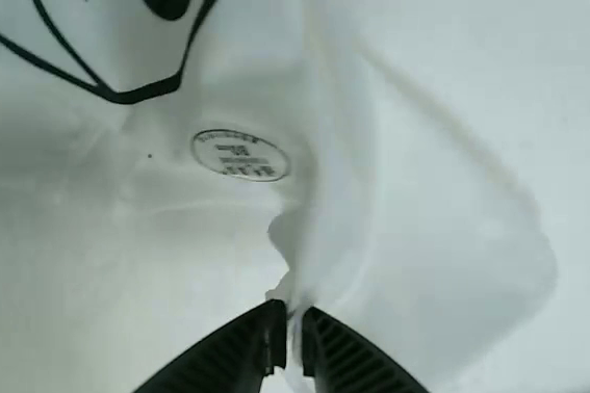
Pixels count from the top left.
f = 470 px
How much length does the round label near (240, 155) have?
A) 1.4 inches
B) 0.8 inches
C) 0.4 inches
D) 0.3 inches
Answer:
A
